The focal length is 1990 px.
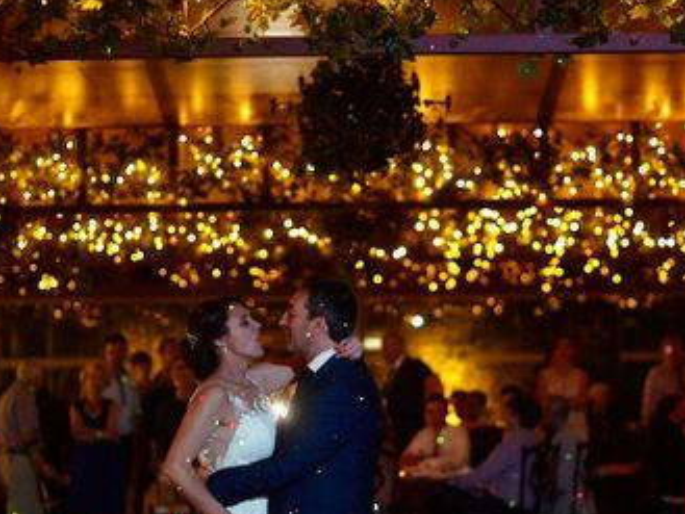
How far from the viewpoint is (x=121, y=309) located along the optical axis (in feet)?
81.2

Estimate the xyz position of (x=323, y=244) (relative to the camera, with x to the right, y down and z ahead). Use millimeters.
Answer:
(-180, -120, 19151)

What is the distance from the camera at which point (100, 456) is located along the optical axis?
13460 mm

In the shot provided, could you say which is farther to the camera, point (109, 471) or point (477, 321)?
point (477, 321)

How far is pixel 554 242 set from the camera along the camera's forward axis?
64.4 ft

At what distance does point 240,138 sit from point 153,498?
285 cm

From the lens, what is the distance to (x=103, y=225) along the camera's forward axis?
61.7 feet

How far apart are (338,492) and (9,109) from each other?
8.88 metres

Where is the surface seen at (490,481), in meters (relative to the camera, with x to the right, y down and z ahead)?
(0.91, 1.39, 12.26)

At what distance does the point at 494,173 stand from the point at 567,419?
1970 mm

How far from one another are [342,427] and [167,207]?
930cm

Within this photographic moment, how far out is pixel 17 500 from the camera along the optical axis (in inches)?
506

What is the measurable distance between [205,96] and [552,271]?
28.3 feet

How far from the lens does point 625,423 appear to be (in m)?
24.2

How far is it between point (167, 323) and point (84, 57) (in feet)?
53.2

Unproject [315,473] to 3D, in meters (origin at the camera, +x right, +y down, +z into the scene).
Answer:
(-0.08, 0.61, 5.59)

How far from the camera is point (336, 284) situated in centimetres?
582

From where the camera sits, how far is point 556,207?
15.1 metres

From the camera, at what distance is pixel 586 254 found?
838 inches

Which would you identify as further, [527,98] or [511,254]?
[511,254]

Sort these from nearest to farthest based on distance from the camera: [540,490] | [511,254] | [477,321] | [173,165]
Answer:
1. [540,490]
2. [173,165]
3. [511,254]
4. [477,321]

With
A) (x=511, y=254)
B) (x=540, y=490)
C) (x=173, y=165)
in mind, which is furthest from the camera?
(x=511, y=254)

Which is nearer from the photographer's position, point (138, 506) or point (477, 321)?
point (138, 506)
